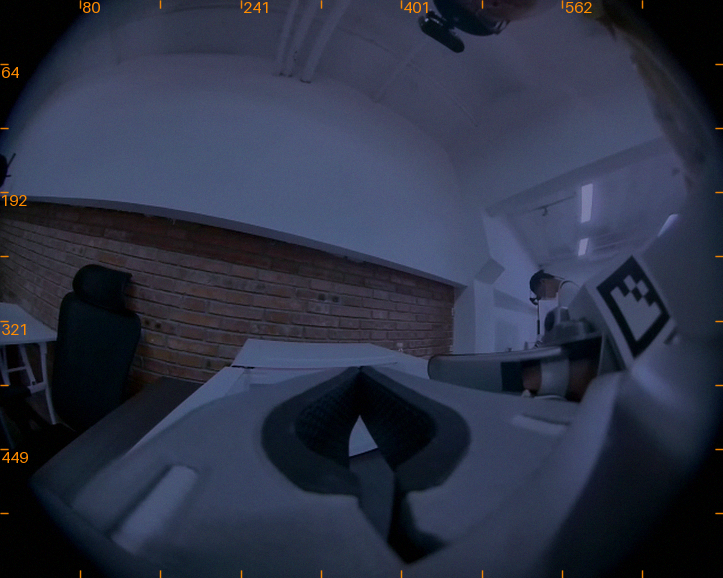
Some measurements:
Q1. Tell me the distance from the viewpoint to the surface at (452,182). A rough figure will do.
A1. about 1475 millimeters

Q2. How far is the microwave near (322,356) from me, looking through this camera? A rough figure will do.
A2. about 375 millimeters

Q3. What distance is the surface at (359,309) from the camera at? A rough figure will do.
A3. about 929 millimeters

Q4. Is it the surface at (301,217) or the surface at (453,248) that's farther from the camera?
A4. the surface at (453,248)

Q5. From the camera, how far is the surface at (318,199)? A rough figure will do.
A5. about 749 millimeters

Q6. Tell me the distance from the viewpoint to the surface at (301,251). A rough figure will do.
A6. about 812 millimeters

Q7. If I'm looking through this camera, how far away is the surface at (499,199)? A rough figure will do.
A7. about 1179 millimeters

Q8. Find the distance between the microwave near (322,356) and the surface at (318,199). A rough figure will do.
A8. about 701 millimeters

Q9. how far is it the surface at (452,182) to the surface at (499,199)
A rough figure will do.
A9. about 515 millimeters

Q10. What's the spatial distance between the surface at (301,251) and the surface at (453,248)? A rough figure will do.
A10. about 1120 millimeters

